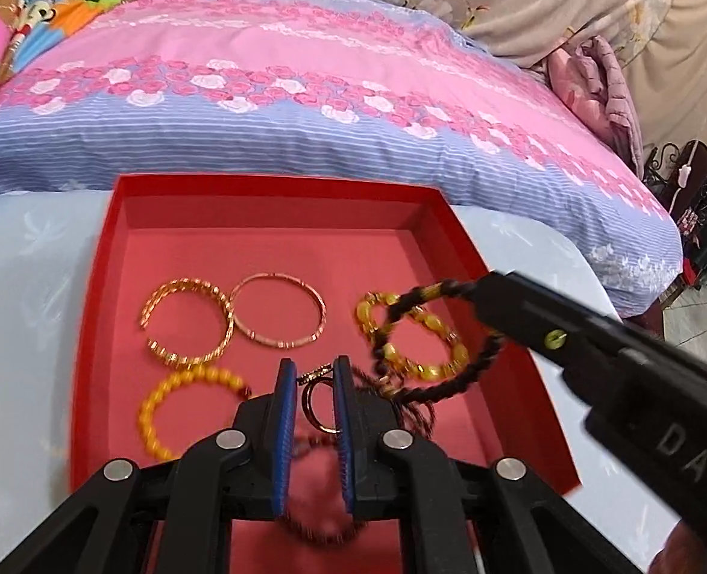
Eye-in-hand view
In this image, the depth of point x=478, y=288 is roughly 12 centimeters.
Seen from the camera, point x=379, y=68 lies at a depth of 49 centimeters.
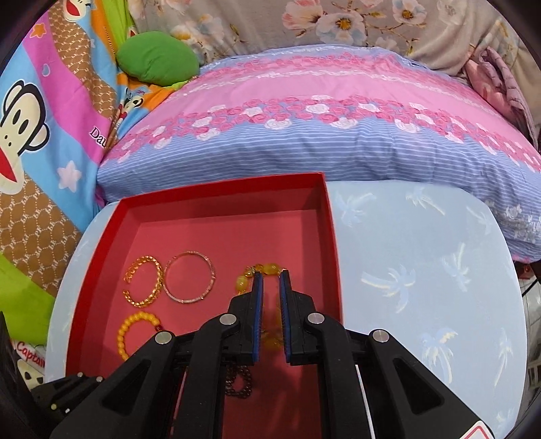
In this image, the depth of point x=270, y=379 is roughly 13 centimeters.
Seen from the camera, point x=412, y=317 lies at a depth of 13 centimeters.
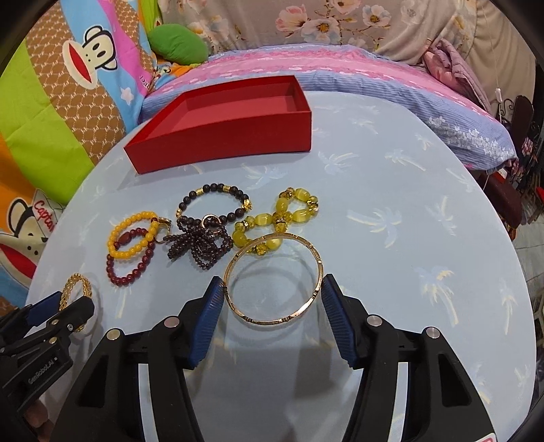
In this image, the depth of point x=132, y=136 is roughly 37 centimeters.
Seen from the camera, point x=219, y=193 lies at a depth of 20 centimeters.
